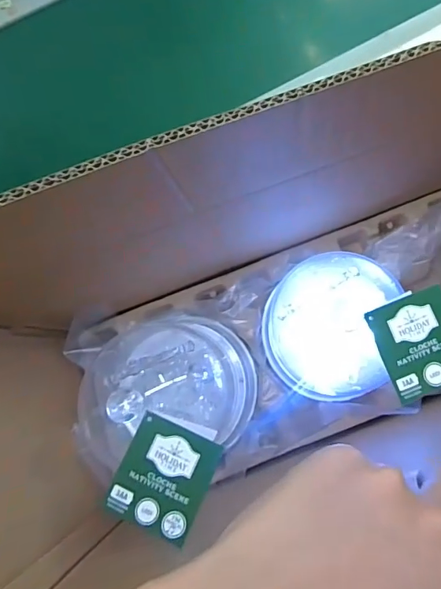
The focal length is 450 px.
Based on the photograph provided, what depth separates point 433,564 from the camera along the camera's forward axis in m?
0.15

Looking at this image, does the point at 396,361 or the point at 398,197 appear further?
the point at 398,197

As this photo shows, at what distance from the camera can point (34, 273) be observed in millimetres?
424

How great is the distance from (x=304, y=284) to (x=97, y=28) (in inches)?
20.17

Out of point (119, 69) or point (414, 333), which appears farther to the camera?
point (119, 69)

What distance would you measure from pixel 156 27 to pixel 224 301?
492mm

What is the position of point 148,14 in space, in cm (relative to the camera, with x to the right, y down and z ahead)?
(-11.6, -44.7, 67.7)

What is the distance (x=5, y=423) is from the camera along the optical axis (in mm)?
392

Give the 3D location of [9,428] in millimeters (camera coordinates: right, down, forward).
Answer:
(-165, 103, 393)

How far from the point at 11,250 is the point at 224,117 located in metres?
0.27

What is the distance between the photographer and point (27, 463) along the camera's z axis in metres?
0.40

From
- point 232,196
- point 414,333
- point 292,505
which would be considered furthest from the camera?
point 232,196

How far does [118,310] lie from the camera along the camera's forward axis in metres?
0.51

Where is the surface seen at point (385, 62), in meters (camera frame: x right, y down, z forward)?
(0.081, -0.115, 0.200)

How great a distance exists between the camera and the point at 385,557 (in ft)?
0.49

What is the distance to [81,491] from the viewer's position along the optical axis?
448 mm

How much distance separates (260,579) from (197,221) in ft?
1.39

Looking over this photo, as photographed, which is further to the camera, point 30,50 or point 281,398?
point 30,50

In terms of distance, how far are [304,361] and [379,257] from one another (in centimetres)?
14.3

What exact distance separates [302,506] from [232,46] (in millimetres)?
764

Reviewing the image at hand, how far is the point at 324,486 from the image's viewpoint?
0.550ft

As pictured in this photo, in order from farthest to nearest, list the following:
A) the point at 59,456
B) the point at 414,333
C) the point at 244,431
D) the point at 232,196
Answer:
the point at 232,196 → the point at 244,431 → the point at 59,456 → the point at 414,333

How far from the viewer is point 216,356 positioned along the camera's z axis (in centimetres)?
50.0
